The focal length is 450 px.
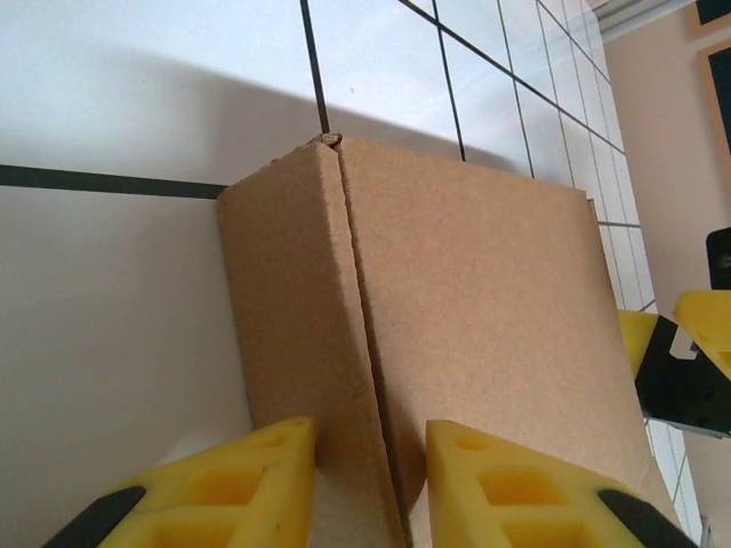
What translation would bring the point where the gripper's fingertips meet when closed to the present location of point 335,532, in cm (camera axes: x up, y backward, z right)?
(-2.0, -0.1, -0.7)

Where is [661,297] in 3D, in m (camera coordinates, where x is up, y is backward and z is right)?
(-0.030, -0.638, 0.426)

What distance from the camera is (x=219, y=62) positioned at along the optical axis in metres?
0.124

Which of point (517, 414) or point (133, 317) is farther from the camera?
point (517, 414)

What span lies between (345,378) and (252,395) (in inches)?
1.33

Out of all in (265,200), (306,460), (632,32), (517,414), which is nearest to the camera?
(306,460)

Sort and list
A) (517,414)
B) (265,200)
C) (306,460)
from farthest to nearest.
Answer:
(517,414) > (265,200) > (306,460)

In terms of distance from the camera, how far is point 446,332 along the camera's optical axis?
0.111 m

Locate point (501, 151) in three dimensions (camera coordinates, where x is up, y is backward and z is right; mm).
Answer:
(75, -269, 83)

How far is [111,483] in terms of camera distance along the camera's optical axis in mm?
88

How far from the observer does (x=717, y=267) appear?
277mm

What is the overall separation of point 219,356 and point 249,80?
7.9 cm

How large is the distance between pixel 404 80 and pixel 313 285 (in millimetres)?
139

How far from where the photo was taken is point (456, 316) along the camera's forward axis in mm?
116

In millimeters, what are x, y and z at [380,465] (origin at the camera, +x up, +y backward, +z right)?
(-37, -87, 3)

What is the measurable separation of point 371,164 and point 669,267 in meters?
0.680

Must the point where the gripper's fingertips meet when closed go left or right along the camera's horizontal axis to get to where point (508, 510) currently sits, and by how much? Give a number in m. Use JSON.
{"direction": "right", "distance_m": 0.018}

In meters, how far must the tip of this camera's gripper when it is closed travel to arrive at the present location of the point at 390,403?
0.010

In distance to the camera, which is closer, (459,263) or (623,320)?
(459,263)

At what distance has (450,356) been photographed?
0.110m

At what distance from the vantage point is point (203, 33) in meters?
0.121

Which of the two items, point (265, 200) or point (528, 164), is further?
point (528, 164)

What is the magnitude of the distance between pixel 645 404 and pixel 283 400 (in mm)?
276

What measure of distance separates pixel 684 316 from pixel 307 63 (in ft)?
0.632

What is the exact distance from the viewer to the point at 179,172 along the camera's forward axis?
0.109 meters

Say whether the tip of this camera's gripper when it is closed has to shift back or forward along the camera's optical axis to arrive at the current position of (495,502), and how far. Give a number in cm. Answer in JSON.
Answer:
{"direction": "back", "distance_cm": 2.2}

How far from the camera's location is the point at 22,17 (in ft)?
0.293
